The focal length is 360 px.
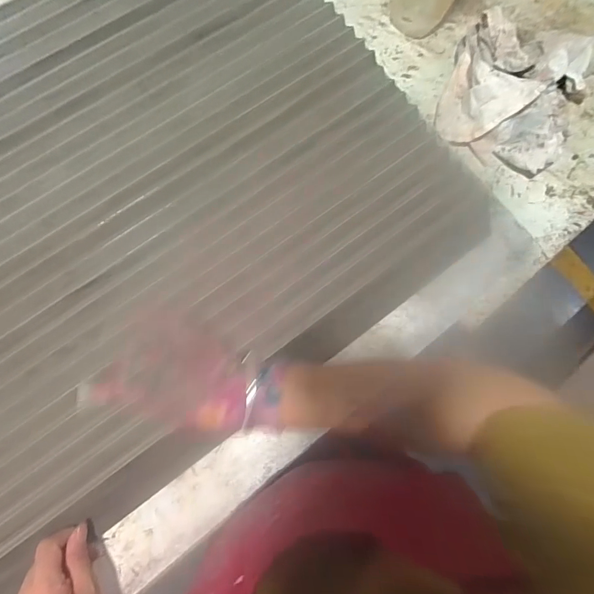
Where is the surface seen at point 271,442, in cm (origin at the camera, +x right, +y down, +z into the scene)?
(-3.0, 16.4, 40.9)

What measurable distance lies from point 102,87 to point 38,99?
0.227 ft

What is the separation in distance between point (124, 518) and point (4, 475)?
126 mm

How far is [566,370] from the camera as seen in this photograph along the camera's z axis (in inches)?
55.27

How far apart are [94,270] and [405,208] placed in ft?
1.129

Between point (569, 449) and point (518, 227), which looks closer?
point (569, 449)

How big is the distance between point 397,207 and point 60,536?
46.8cm

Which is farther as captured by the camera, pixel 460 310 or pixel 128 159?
pixel 460 310

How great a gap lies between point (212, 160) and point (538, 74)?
1.444 ft

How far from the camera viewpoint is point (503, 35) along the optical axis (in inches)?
20.49

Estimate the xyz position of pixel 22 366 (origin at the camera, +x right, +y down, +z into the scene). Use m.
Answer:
(-0.274, 0.069, 0.341)

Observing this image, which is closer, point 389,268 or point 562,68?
point 389,268

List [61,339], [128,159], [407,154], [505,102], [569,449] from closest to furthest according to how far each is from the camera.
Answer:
1. [569,449]
2. [61,339]
3. [128,159]
4. [407,154]
5. [505,102]

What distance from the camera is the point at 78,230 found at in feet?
1.199

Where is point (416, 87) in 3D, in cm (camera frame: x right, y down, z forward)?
(16.9, -30.0, 52.7)

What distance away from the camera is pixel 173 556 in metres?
0.379

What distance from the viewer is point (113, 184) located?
376 millimetres

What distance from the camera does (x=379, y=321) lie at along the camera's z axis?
44.3 cm

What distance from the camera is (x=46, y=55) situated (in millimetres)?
382

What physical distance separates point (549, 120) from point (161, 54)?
49.2 cm

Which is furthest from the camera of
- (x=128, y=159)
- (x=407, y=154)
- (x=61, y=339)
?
(x=407, y=154)

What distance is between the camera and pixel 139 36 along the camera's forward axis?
403 millimetres

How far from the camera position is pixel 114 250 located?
369 millimetres
